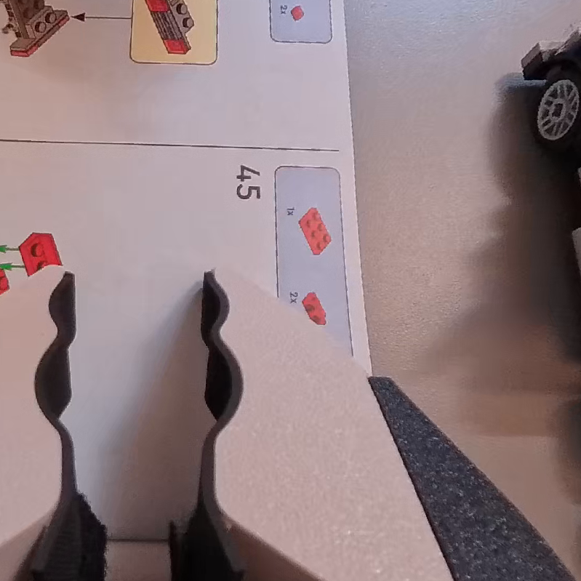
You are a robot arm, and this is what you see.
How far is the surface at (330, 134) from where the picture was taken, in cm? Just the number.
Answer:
16.9
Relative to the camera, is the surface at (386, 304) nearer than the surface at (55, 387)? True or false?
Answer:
false
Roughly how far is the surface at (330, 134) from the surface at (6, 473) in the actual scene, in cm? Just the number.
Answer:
12.8
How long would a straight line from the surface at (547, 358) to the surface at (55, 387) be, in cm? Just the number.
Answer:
12.1
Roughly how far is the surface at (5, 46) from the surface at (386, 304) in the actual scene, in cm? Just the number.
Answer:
12.7
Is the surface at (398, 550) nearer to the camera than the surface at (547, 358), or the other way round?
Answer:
surface at (398, 550)
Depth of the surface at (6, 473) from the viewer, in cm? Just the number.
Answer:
6.9
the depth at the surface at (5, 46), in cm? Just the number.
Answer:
15.5
